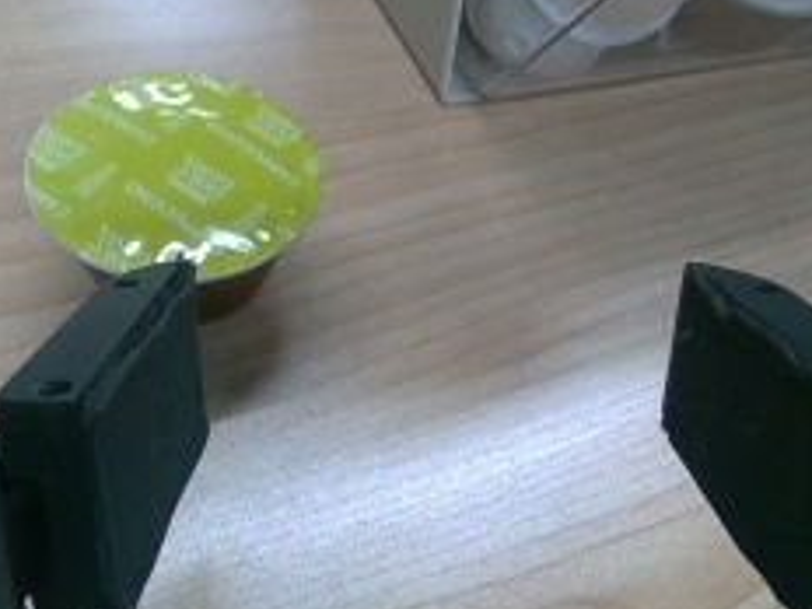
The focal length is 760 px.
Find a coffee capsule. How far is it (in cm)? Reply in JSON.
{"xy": [173, 187], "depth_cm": 13.7}
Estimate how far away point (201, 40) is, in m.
0.216
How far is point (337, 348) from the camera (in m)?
0.167
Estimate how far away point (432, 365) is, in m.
0.169
